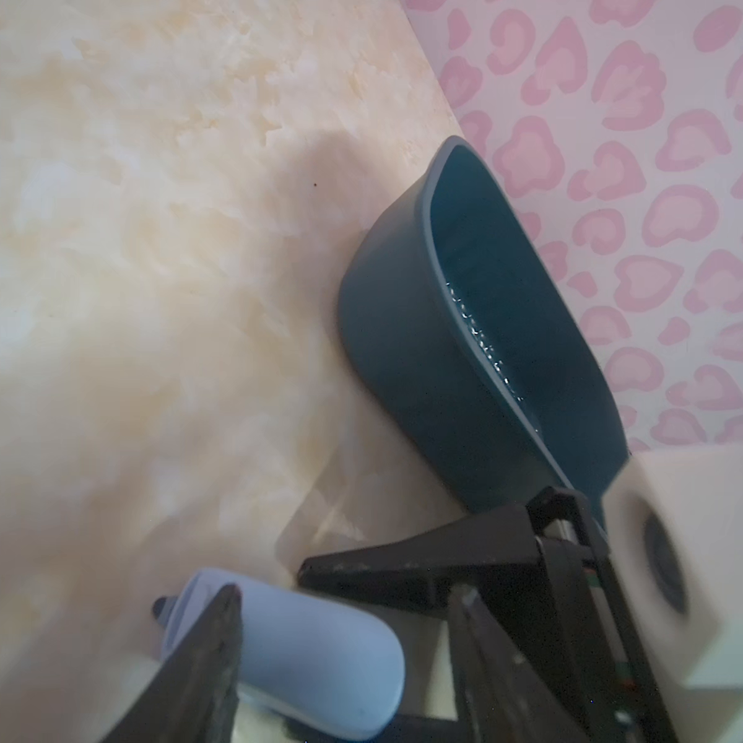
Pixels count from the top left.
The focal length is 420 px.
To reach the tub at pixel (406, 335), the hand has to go right.
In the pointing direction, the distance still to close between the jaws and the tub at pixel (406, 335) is 4.2 in.
